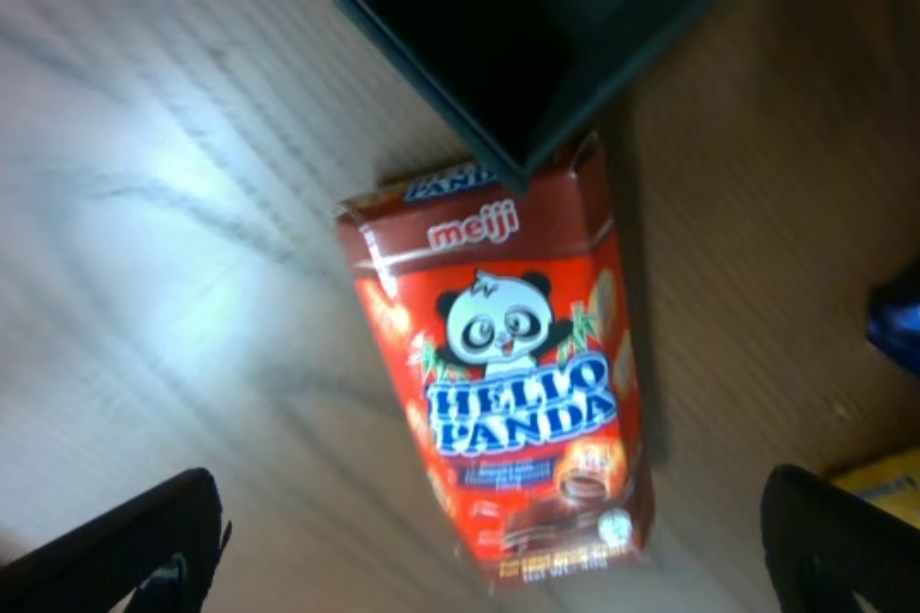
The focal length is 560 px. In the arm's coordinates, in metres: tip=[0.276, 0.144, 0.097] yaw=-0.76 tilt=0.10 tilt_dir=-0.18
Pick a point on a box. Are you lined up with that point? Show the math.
Box: pixel (514, 371)
Where the gripper would land: (463, 343)
Gap right in the picture ≈ 0.015 m
Gap up in the picture ≈ -0.009 m
Picture right, in the arm's axes = (cos(yaw), sin(yaw)) = (cos(-0.76), sin(-0.76)) = (0.725, -0.689)
Picture up, in the arm's axes = (-sin(yaw), cos(yaw)) = (0.689, 0.725)
Move = gap right × picture right + gap up × picture up = 0.015 × (0.725, -0.689) + (-0.009) × (0.689, 0.725) = (0.005, -0.017) m
Goal = tip + move = (0.276, 0.144) + (0.005, -0.017) = (0.281, 0.127) m
Length of the move = √(0.005² + (-0.017)²) = 0.018 m
Lined up (within 0.02 m)? 0.018 < 0.02, so yes
